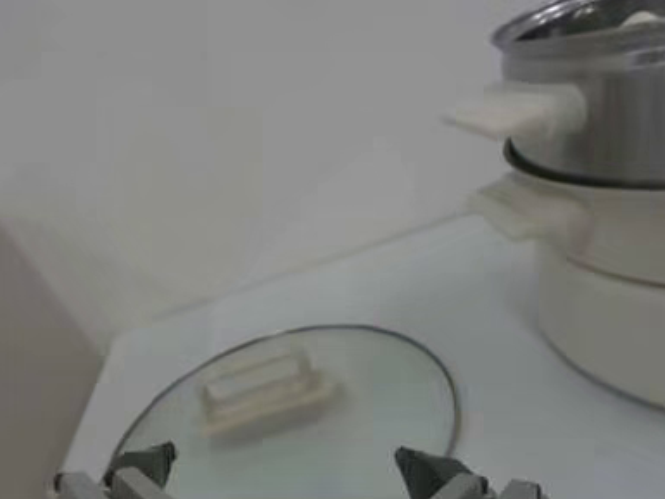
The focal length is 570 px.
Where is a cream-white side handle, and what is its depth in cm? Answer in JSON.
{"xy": [525, 113], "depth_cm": 28.0}
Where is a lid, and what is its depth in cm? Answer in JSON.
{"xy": [287, 420], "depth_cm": 43.3}
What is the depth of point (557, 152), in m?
0.304
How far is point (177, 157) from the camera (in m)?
0.626
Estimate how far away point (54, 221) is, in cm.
65.6
